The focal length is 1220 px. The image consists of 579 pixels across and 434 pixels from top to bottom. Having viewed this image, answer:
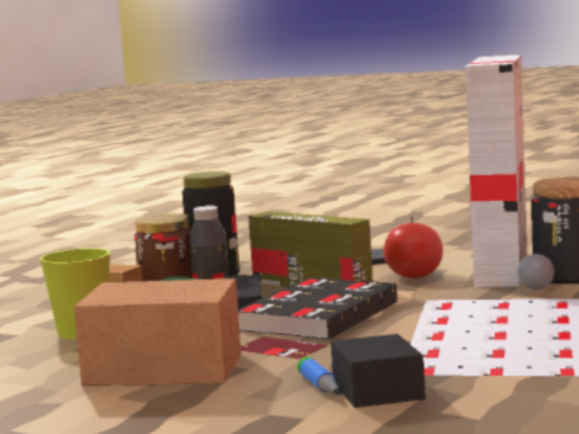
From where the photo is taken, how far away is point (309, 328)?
1335 mm

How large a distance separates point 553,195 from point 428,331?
0.277m

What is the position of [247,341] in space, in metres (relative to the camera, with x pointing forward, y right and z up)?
(1.335, -0.046, -0.137)

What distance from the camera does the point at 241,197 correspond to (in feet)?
7.812

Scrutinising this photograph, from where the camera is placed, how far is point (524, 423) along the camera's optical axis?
103.4 centimetres

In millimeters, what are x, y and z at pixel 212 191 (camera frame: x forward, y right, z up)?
(1617, -103, 34)

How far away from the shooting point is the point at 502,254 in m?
1.508

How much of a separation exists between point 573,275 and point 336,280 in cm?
28.7

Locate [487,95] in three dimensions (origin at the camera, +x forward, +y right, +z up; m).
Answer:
(1.478, 0.237, 0.146)

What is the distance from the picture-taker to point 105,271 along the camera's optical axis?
1387 mm

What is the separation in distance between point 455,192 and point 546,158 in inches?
18.52

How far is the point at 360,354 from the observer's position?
3.640ft

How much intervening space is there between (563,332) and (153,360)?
1.423ft

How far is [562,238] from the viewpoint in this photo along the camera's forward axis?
4.908 feet

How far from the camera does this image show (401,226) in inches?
62.33

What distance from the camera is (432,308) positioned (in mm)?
1433
